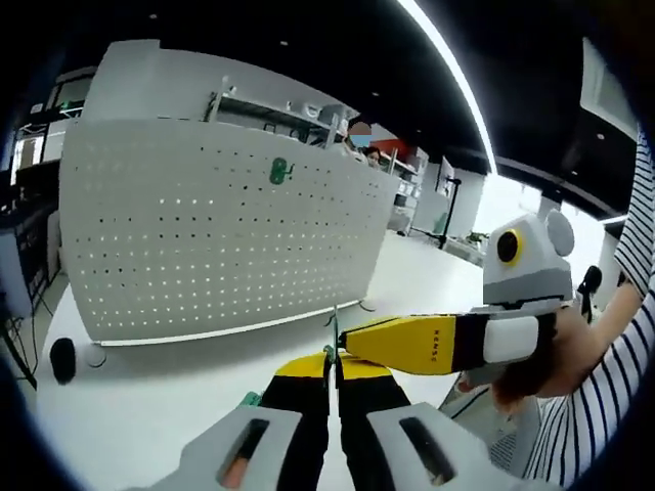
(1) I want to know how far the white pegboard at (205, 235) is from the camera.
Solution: 11.5 inches.
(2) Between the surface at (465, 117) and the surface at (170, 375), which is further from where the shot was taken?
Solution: The surface at (465, 117).
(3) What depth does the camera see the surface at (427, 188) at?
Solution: 187.8 inches.
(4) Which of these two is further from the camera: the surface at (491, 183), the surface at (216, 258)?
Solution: The surface at (491, 183).
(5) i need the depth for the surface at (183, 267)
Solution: 11.2 inches.
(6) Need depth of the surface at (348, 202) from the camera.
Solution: 17.9 inches.
